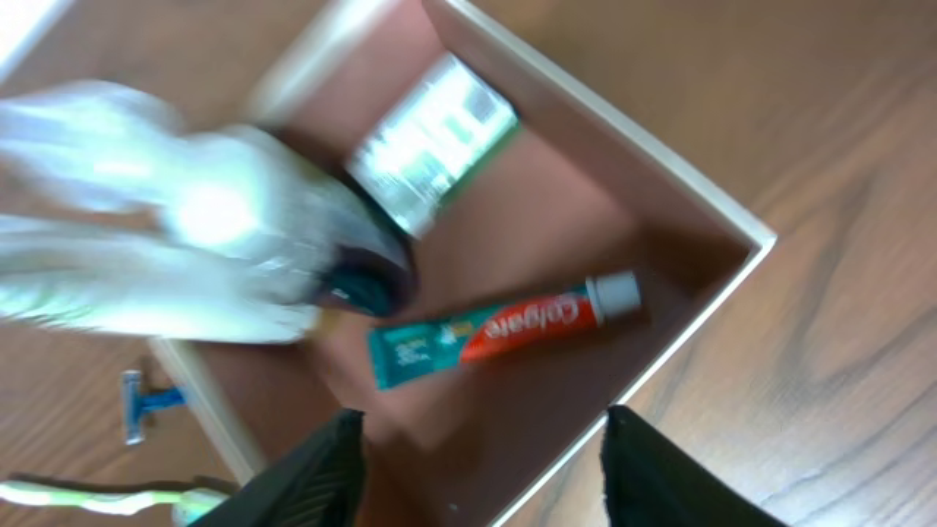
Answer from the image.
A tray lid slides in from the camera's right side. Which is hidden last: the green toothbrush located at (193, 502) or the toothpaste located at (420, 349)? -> the green toothbrush
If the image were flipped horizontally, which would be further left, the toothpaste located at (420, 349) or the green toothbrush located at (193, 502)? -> the toothpaste
